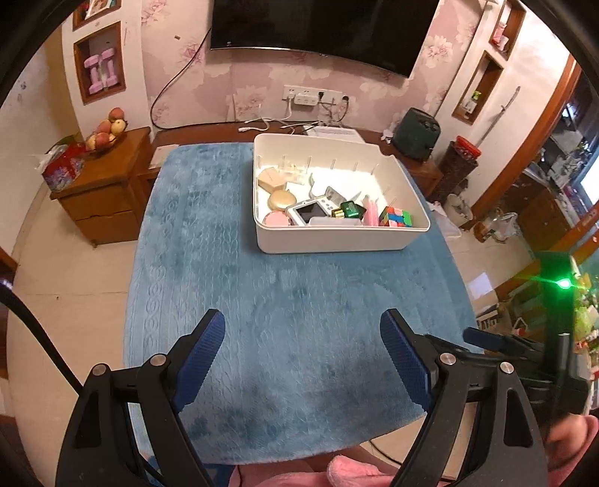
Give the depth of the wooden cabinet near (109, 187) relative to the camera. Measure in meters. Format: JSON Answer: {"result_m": 0.65}
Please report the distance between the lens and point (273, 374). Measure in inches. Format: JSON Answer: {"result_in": 11}
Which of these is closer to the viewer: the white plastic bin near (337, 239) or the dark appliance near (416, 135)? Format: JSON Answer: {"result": "white plastic bin"}
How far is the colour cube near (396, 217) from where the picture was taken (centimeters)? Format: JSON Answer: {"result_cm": 39}
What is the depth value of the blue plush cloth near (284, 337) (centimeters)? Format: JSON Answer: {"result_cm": 30}
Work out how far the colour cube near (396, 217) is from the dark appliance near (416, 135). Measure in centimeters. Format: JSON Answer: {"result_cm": 104}
